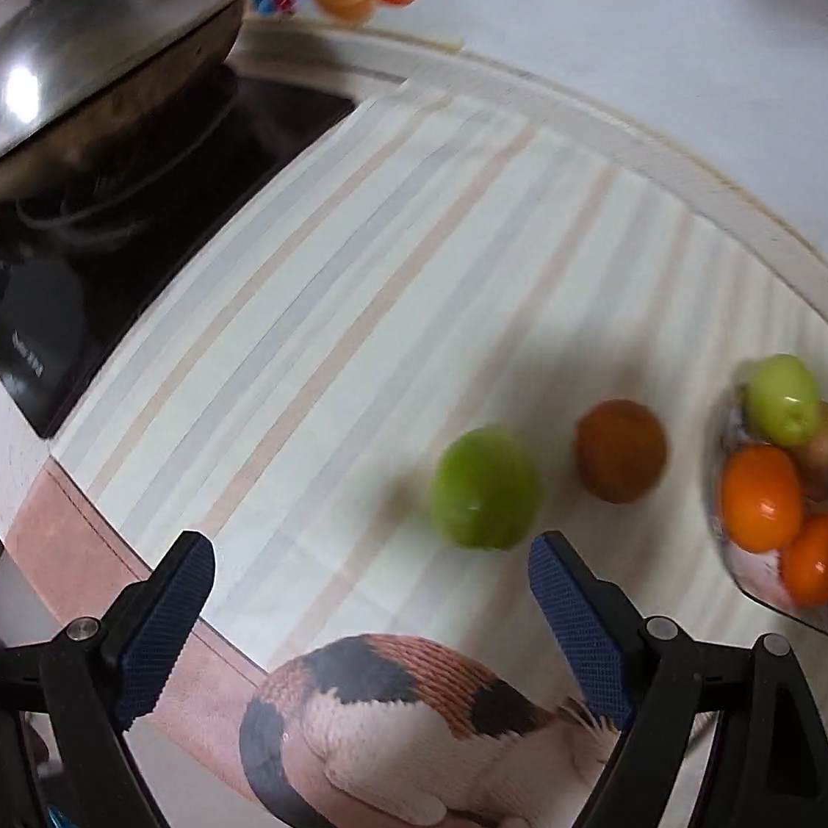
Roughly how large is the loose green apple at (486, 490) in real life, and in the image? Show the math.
Actual size ≈ 5.9 cm
Endpoints: (466, 548), (508, 431)
Size in the image = √((508 − 466)² + (548 − 431)²) = 124 px
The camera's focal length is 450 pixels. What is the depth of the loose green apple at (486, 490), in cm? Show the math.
Depth = focal length × actual size ÷ size in the image = 450 × 5.9 ÷ 124 = 21.4 cm
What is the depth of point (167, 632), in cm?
8.2
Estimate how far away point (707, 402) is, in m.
0.245
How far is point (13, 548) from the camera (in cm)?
25.4
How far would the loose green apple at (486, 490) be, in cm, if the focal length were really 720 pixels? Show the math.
Depth = focal length × actual size ÷ size in the image = 720 × 5.9 ÷ 124 = 34.3 cm
